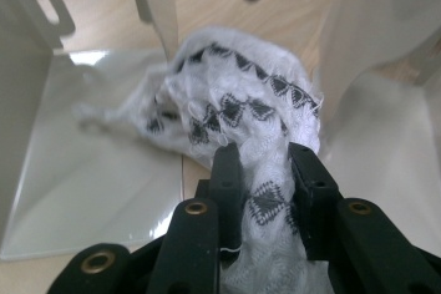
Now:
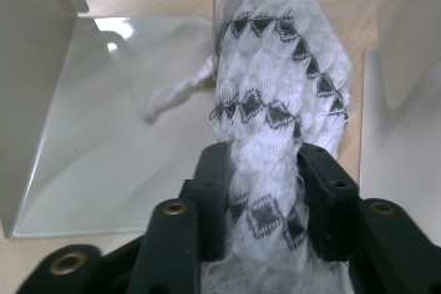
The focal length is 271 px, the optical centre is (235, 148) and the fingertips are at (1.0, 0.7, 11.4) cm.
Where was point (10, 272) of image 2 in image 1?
[0, 290]
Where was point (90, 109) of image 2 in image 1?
[69, 137]
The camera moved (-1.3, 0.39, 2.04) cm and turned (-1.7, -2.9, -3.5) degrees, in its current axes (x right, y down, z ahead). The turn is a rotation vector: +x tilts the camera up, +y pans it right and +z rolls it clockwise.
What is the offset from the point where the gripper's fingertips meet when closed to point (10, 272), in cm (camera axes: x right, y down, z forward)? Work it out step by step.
Match in image 1: (0, 290)
Lens distortion: small, but the shift is too small to rely on once the turn is undone
Depth ≈ 10.4 cm
Right of the camera = (x - centre x) × depth / focal length = (10 - 235) × 10.4 / 271 = -8.6 cm
Down from the camera = (y - centre y) × depth / focal length = (272 - 148) × 10.4 / 271 = 4.8 cm
From the fingertips = (right, down, depth) - fingertips = (-8.6, 4.8, 10.4) - (1.0, 0.7, 11.4) = (-9.6, 4.1, -1.0) cm
Between the fingers? no
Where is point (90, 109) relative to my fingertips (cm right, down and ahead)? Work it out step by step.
Match in image 1: (69, 137)
Lens distortion: small
Without the rotation = (69, 137) rotated by (1.7, 2.9, 3.5) degrees = (88, 120)
Disparity in y = 120 - 109 = 11 px
Pixels from centre = 120 - 148 = -28 px
Depth = (focal length × move down - pixels from centre × move ahead) / disparity = (271 × 0.39 - (-28) × 2.04) / 11 = (105.69 - (-57.12)) / 11 = 162.81 / 11 = 14.8 cm
Right of the camera = (x - centre x) × depth / focal length = (90 - 235) × 14.8 / 271 = -7.9 cm
Down from the camera = (y - centre y) × depth / focal length = (109 - 148) × 14.8 / 271 = -2.1 cm
From the fingertips = (right, down, depth) - fingertips = (-7.9, -2.1, 14.8) - (1.0, 0.7, 11.4) = (-8.9, -2.8, 3.4) cm
Between the fingers? no
